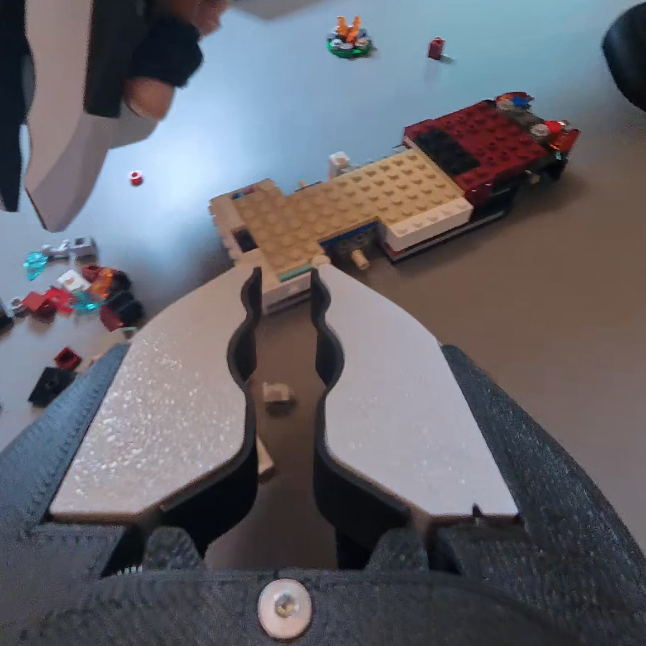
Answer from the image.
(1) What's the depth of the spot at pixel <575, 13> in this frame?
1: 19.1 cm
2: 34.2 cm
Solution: 2
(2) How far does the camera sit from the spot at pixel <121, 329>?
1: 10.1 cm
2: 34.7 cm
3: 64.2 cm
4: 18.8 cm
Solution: 4
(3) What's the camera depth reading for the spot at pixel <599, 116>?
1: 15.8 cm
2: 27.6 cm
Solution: 2
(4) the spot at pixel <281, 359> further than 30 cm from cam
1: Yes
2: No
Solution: 2
